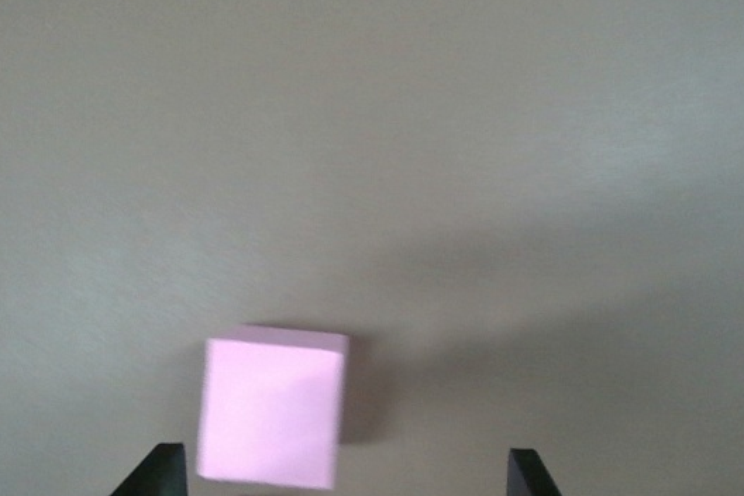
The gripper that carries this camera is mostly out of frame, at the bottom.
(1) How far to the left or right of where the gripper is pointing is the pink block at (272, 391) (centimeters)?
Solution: 3.8 cm left
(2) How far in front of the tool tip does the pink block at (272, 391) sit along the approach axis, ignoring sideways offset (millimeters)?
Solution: 76 mm
